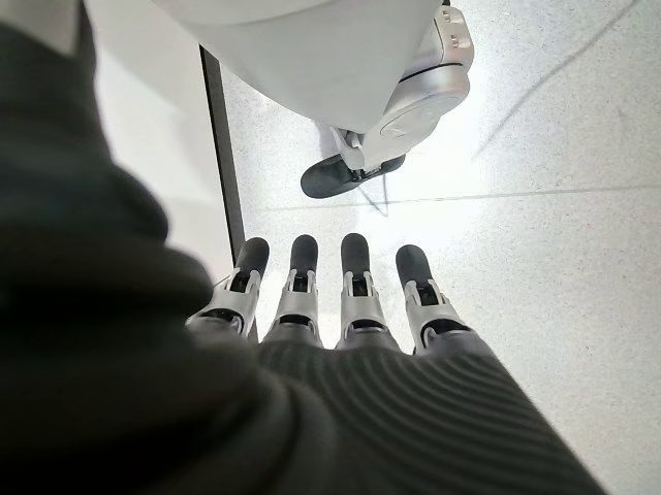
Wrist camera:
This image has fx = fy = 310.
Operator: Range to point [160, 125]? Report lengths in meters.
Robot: Approx. 0.405 meters.
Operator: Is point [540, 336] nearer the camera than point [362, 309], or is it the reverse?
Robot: Point [362, 309].
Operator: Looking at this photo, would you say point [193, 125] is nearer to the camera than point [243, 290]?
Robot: No.
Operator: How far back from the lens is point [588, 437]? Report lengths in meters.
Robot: Approx. 0.614 meters.
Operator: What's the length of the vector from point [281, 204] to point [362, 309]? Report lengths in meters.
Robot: Approx. 0.513 meters.
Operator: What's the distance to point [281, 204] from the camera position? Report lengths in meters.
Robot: Approx. 0.597 meters.
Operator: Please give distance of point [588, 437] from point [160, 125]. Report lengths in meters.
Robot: Approx. 0.961 meters.
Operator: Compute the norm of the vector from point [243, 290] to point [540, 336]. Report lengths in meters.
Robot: Approx. 0.681 meters.
